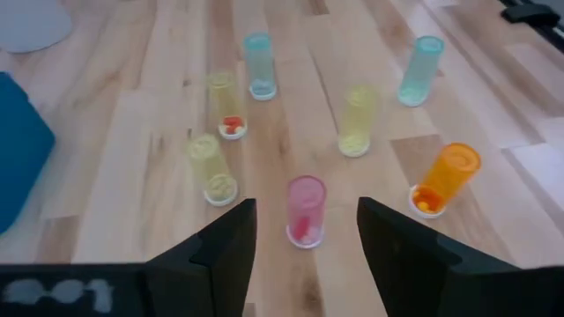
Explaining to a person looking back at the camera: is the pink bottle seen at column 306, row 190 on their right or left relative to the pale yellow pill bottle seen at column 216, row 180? Left
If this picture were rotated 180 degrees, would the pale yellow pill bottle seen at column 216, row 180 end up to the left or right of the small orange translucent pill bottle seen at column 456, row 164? Right
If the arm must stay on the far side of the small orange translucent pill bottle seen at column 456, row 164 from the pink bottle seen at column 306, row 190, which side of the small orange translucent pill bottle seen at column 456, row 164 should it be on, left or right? Right
